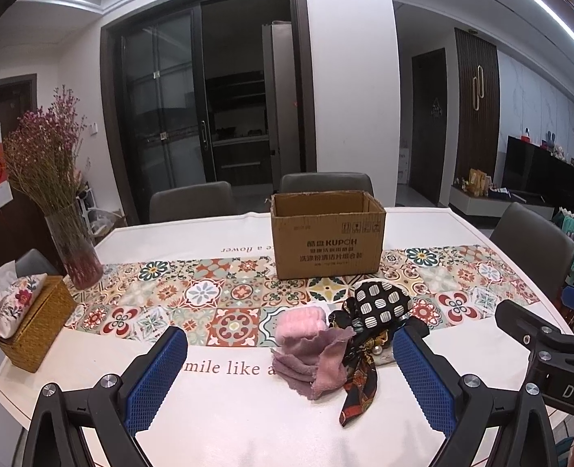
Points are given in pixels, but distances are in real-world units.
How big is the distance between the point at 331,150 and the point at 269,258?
46.90 inches

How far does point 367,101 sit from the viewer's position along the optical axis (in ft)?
4.692

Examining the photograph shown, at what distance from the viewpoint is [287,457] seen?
217 mm

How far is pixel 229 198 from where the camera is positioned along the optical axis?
944mm

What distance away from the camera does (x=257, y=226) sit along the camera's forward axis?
81.1 centimetres

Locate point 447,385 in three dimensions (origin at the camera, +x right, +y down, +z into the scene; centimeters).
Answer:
(5.5, 5.0, 6.0)

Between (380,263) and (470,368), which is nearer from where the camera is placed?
(470,368)

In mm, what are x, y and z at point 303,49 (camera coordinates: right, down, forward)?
(99, -1178, 1283)

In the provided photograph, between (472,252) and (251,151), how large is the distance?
3.304m

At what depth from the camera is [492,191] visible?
205.0 cm

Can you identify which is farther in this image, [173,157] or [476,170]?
[476,170]

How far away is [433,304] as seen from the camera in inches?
17.15

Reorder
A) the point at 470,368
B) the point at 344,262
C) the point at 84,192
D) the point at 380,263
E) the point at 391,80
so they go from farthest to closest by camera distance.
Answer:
the point at 84,192 > the point at 391,80 > the point at 380,263 > the point at 344,262 > the point at 470,368

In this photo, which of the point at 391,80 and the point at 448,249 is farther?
the point at 391,80

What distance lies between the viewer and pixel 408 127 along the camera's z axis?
130.44 inches

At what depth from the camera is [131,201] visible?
1.807 metres

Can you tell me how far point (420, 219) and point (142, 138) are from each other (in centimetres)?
192.6

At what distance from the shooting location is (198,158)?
1.731 meters

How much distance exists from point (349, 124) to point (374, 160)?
1.022ft

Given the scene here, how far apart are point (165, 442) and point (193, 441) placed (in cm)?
4.4

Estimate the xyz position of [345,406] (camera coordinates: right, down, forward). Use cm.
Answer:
(7.8, 22.5, 26.7)

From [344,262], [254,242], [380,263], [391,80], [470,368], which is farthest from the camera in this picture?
[391,80]

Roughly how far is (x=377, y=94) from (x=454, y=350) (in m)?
1.585
